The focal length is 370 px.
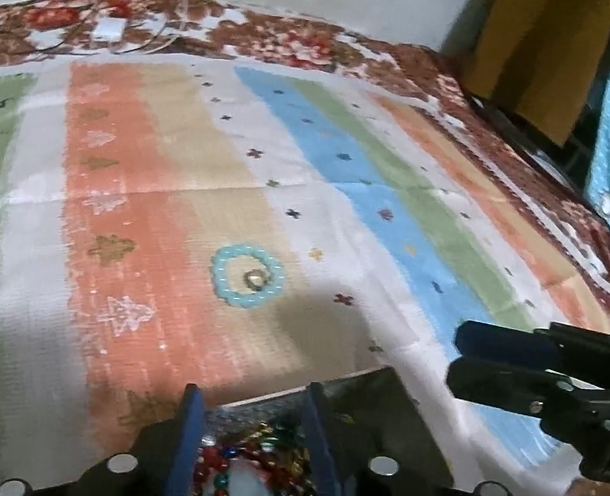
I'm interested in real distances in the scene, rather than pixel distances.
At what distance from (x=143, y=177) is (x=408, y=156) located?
1.590ft

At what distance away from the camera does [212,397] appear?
233 millimetres

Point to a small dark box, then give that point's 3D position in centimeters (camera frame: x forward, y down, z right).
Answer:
(392, 420), at (21.2, 10.5, 5.8)

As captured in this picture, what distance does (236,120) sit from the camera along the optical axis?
534mm

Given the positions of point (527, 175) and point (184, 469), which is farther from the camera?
point (527, 175)

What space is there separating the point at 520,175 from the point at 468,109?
32.7 cm

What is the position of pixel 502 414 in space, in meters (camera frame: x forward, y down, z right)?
(0.311, 0.155, 0.205)

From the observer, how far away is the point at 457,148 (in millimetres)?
883

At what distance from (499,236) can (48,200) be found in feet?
2.17

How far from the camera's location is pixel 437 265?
45.2 centimetres

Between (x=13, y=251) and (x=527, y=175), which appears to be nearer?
(x=13, y=251)

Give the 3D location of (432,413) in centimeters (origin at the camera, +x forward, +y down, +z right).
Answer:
(28.3, 13.4, 11.3)

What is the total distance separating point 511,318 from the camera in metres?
0.44

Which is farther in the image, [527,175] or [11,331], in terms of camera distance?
[527,175]

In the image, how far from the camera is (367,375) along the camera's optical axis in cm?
21.8

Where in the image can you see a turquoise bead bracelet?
(219, 281)

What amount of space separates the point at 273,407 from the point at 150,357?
0.10 meters

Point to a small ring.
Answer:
(256, 281)

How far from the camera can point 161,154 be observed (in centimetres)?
41.5

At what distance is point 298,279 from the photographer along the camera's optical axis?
34.5 centimetres
